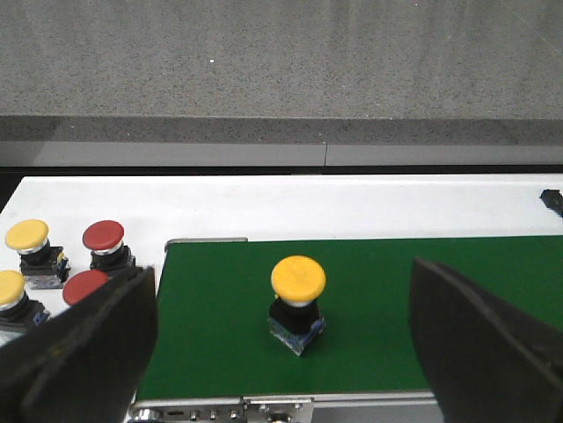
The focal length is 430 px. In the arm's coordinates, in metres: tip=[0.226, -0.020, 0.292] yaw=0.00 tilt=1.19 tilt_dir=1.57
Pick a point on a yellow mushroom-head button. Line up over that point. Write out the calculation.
Yellow mushroom-head button: at (12, 282)
Spot straight below the gripper: below the picture
Error right in the picture: about -0.224 m
Error up in the picture: about 0.162 m
Picture right, in the arm's axes = (cos(yaw), sin(yaw)) = (cos(0.00), sin(0.00)) = (1.000, 0.000)
Picture up, in the arm's axes = (-sin(yaw), cos(yaw)) = (0.000, 1.000)
Move = error right * picture right + error up * picture up = -0.224 * (1.000, 0.000) + 0.162 * (0.000, 1.000) = (-0.224, 0.162) m
Goal = tip + move = (0.226, -0.020) + (-0.224, 0.162) = (0.002, 0.142) m
Distance to move = sqrt((-0.224)^2 + 0.162^2) = 0.276 m
Lined up before the move (within 0.02 m)? 0.276 >= 0.02, so no
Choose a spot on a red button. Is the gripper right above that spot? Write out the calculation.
Red button: at (104, 233)
Spot straight below the gripper: below the picture
Error right in the picture: about -0.164 m
Error up in the picture: about 0.220 m
Picture right, in the arm's axes = (cos(yaw), sin(yaw)) = (cos(0.00), sin(0.00)) = (1.000, 0.000)
Picture up, in the arm's axes = (-sin(yaw), cos(yaw)) = (0.000, 1.000)
Move = error right * picture right + error up * picture up = -0.164 * (1.000, 0.000) + 0.220 * (0.000, 1.000) = (-0.164, 0.220) m
Goal = tip + move = (0.226, -0.020) + (-0.164, 0.220) = (0.062, 0.200) m
Distance to move = sqrt((-0.164)^2 + 0.220^2) = 0.274 m
Lined up (within 0.02 m)? 0.274 >= 0.02, so no
